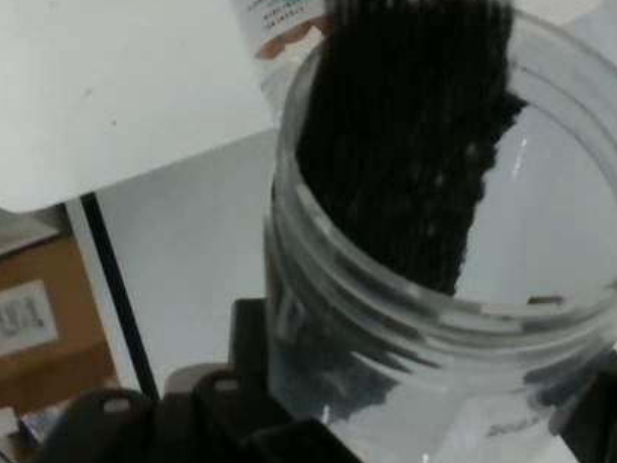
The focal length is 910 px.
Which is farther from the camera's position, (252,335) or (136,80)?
(136,80)

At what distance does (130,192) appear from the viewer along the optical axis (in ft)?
3.48

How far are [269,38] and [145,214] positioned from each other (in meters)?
0.69

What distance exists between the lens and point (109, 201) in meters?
1.06

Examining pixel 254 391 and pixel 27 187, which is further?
pixel 27 187

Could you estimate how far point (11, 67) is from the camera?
1.782ft

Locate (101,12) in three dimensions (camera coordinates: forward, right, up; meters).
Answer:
(0.517, -0.118, 0.125)

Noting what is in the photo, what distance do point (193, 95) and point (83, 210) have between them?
15.17 inches

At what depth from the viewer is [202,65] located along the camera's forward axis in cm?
65.2

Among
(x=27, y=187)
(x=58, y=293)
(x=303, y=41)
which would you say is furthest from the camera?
(x=58, y=293)

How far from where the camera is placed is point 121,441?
127 mm

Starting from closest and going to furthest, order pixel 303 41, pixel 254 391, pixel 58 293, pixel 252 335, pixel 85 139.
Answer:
pixel 254 391 < pixel 252 335 < pixel 303 41 < pixel 85 139 < pixel 58 293

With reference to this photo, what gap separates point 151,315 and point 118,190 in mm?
153

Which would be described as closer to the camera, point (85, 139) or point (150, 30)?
point (150, 30)

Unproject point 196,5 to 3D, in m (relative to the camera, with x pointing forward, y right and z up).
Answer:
(0.551, -0.068, 0.137)

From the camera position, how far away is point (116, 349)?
1.09 meters

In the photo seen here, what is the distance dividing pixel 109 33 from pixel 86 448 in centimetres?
45.8

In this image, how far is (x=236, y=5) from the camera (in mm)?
414

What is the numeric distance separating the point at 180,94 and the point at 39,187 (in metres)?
0.19

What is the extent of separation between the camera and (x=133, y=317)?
105.1 cm

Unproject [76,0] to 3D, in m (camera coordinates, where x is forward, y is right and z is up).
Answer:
(0.491, -0.126, 0.126)

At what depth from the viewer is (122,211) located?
106.3 centimetres

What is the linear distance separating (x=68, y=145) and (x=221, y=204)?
0.35 metres
